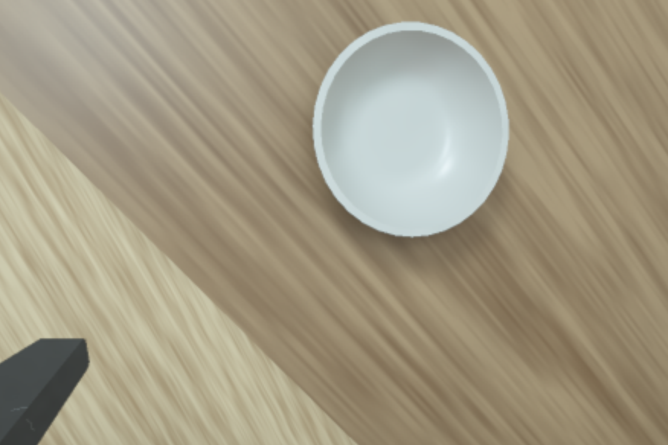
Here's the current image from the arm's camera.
From the hand's current position, the spot at pixel (292, 412) is to the left.
The distance from the fingertips to the bowl seen at (411, 128) is 21.4 cm.
In the pointing direction, the distance still to close between the jaws and the spot at pixel (627, 203) is 24.8 cm.
Laterally, the spot at pixel (627, 203) lies away from the gripper tips by 10.5 cm right.
